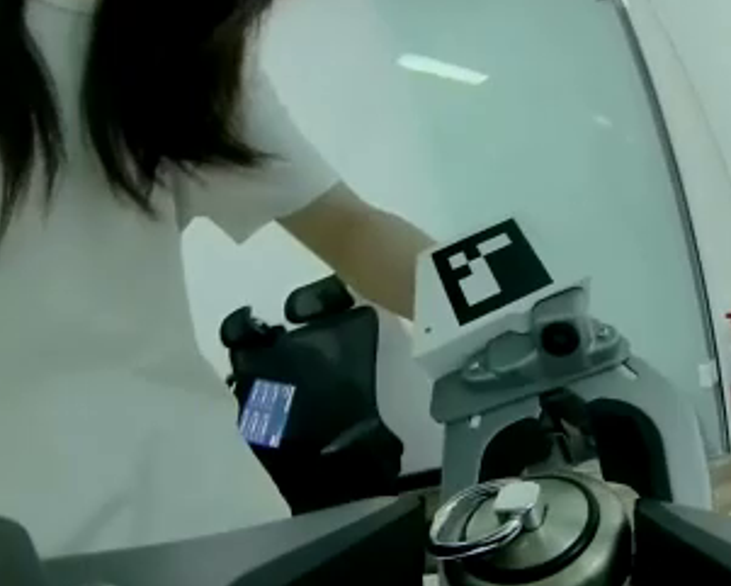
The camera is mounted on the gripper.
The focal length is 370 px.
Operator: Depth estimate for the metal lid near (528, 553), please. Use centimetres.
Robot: 6.8 cm.
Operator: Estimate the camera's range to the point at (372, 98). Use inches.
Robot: 52.2 in.
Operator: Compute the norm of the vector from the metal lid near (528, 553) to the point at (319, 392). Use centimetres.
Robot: 140.7 cm.
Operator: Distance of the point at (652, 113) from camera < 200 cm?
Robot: Yes.
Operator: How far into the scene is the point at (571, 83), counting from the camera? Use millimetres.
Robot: 959 mm.
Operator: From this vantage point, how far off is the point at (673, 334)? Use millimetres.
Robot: 869 mm.
